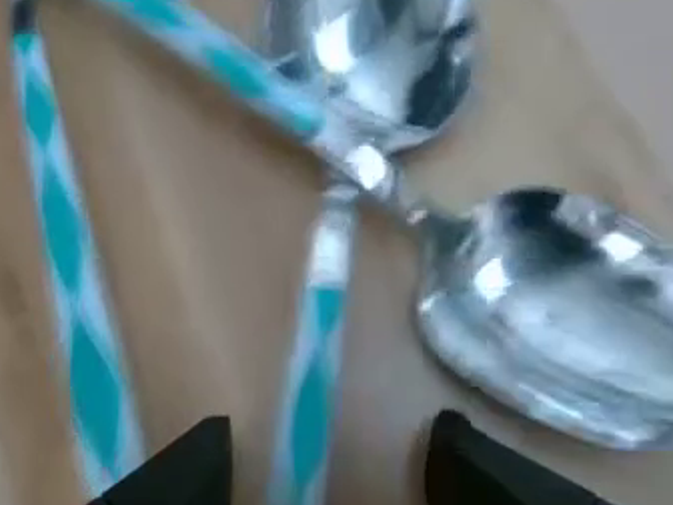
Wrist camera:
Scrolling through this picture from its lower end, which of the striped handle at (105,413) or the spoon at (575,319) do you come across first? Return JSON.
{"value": "the striped handle"}
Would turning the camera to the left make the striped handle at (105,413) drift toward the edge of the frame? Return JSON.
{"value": "no"}
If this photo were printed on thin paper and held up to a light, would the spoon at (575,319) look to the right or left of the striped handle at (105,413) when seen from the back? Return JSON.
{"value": "left"}
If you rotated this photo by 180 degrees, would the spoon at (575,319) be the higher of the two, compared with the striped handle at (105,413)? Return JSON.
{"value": "no"}
